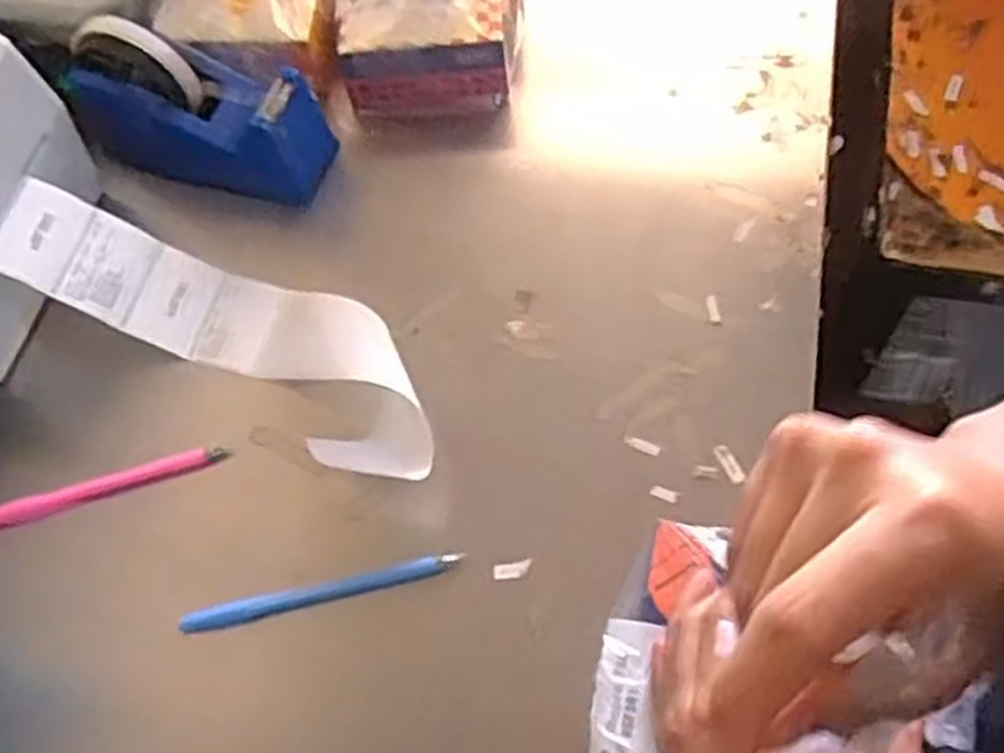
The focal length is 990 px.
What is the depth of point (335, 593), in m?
0.538
